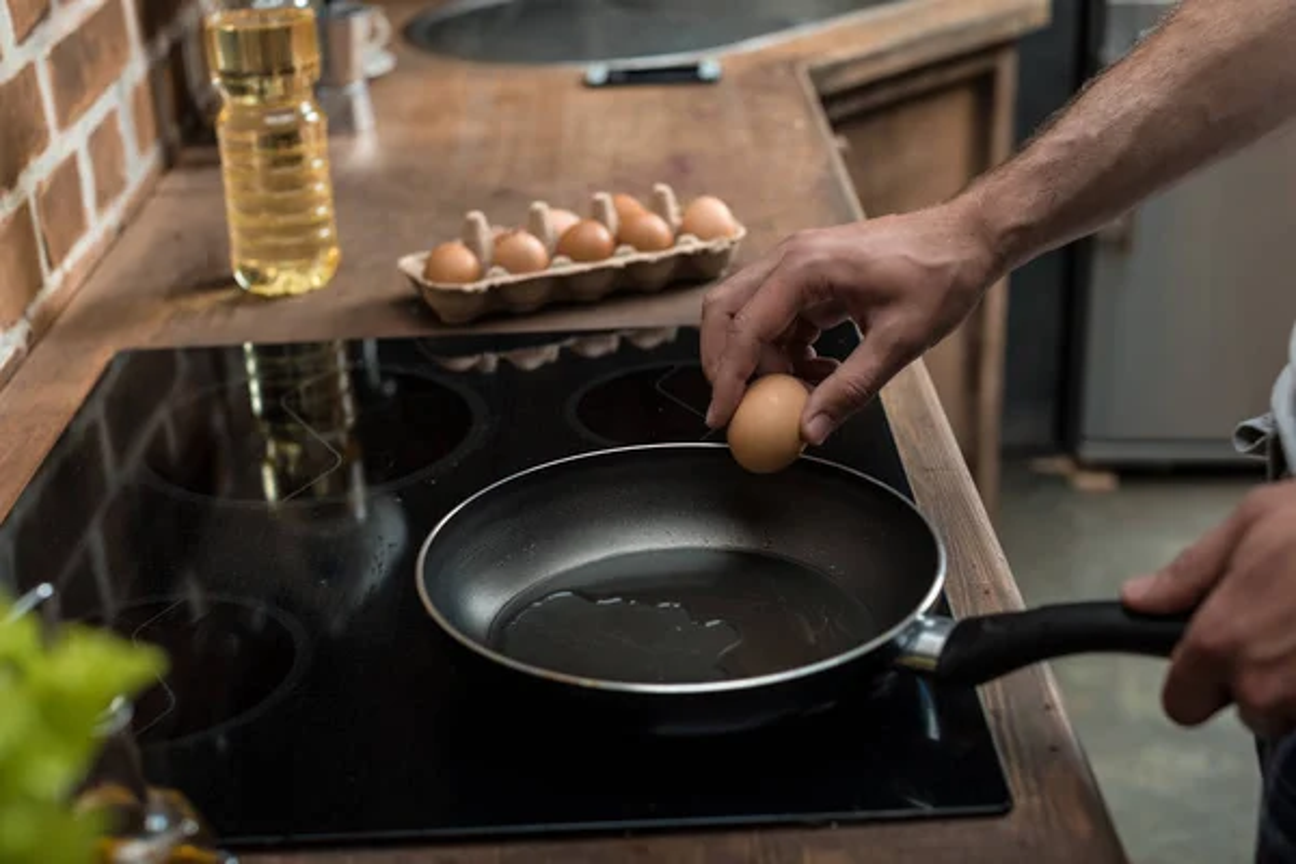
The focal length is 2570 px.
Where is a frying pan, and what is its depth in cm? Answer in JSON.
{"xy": [722, 592], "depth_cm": 132.0}
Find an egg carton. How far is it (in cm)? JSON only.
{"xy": [569, 271], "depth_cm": 164.8}
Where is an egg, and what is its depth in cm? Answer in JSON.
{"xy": [770, 424], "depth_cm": 135.1}
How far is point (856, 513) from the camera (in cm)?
134.4
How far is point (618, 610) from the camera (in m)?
1.308
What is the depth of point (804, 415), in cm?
134.9
